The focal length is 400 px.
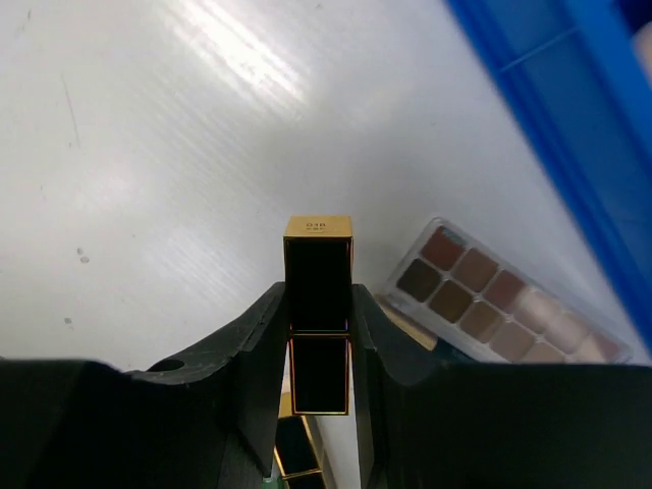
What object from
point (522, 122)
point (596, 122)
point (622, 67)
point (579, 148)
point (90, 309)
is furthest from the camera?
point (90, 309)

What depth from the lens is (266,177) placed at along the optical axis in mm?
204

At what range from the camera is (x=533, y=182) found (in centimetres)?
20.1

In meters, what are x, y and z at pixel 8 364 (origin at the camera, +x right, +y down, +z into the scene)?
(-0.028, 0.011, 0.034)

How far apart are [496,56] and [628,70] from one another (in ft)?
0.260

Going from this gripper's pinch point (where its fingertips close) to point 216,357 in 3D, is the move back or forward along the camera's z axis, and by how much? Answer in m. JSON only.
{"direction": "back", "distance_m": 0.068}

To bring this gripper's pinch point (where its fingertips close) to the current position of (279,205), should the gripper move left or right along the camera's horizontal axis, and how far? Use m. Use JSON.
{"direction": "left", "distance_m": 0.023}

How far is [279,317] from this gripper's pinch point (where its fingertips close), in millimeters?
32

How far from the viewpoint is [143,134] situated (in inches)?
7.89

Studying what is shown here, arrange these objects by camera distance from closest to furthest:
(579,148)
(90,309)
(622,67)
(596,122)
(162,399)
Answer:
(162,399)
(622,67)
(596,122)
(579,148)
(90,309)

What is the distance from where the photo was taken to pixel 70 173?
20.5cm

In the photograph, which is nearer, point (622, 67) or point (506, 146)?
point (622, 67)

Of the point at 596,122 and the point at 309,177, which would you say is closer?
the point at 596,122

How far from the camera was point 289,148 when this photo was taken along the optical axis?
0.658ft

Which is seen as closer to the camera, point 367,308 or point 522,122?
point 367,308

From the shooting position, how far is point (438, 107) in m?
0.195

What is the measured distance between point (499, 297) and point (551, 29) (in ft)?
0.421

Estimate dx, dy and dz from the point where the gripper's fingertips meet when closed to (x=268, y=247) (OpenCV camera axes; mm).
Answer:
(-29, -16, 62)

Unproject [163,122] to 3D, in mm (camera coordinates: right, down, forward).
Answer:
(-86, -60, 199)

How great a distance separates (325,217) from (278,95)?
8.3 centimetres

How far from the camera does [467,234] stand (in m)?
0.206

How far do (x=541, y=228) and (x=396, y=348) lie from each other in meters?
0.155

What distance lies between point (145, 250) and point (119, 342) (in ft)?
0.189

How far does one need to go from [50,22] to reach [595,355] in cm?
32.7

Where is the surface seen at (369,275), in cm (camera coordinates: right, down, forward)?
(1.8, 1.8, 21.3)

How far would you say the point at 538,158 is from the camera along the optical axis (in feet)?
0.650

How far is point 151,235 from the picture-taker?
211 mm
